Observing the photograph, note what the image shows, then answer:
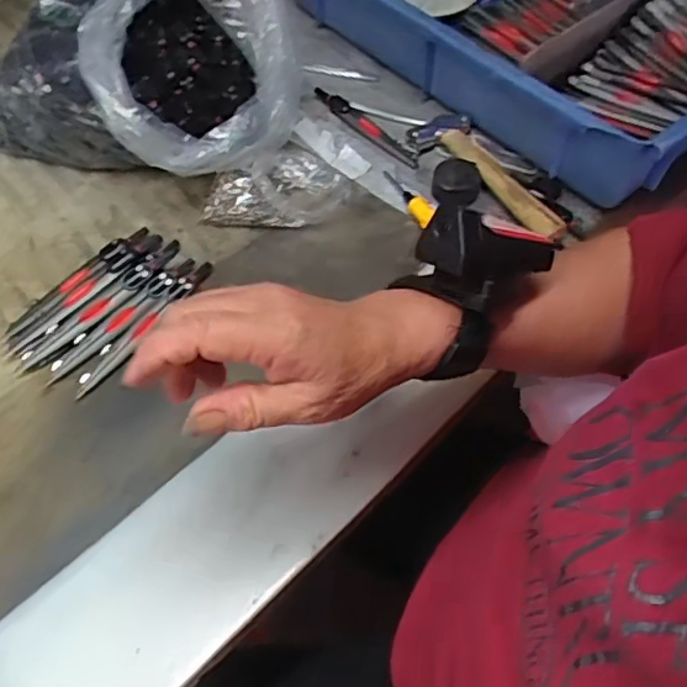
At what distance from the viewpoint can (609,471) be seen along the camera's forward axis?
29.4cm

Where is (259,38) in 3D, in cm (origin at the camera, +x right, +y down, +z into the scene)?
(-7.0, -25.3, 57.6)

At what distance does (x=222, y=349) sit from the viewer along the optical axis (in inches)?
11.13

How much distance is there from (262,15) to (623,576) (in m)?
0.507

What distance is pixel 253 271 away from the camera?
1.729 ft

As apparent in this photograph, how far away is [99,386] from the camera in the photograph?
46.6cm

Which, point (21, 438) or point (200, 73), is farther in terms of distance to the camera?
point (200, 73)

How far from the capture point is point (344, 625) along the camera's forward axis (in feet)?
1.866

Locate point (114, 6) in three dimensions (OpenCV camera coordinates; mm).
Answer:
(-171, -251, 518)

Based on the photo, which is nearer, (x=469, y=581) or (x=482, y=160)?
(x=469, y=581)

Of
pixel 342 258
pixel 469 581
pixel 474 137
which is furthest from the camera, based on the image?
pixel 474 137

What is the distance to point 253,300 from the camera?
299mm

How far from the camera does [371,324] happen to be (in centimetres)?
32.2

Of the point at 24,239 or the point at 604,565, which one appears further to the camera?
the point at 24,239

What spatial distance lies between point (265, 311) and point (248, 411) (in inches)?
1.75

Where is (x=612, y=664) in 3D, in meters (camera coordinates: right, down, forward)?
(0.096, 0.114, 0.247)

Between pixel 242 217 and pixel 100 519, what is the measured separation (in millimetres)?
250

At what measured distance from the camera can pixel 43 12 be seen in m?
0.539

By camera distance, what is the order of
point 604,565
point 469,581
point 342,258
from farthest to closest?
point 342,258
point 469,581
point 604,565

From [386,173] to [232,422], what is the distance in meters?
0.343

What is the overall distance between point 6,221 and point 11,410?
0.175 metres

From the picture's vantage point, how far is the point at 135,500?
42.8 centimetres

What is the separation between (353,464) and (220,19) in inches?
15.32
